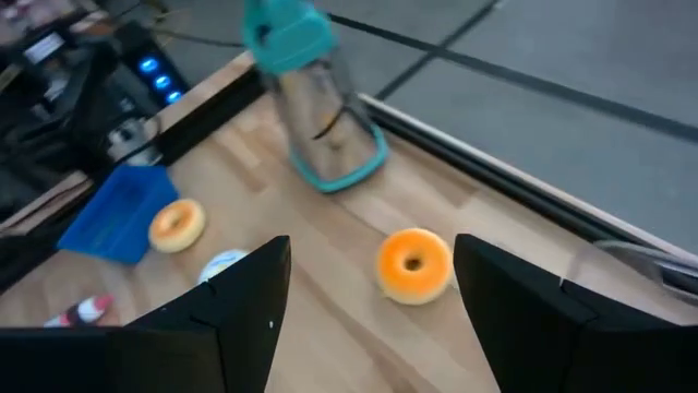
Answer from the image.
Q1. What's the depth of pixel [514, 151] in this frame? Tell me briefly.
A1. Somewhere near 150.7 centimeters.

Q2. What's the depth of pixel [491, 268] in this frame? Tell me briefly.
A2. Somewhere near 8.4 centimeters.

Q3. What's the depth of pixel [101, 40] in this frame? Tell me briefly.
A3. Somewhere near 66.7 centimeters.

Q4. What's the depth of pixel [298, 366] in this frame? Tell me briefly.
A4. Somewhere near 37.1 centimeters.

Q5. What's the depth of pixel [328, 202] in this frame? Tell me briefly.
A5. Somewhere near 48.7 centimeters.

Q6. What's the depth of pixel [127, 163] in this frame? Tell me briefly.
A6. Somewhere near 60.8 centimeters.

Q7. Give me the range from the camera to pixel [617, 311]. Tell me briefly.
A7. 6.2 centimeters from the camera.

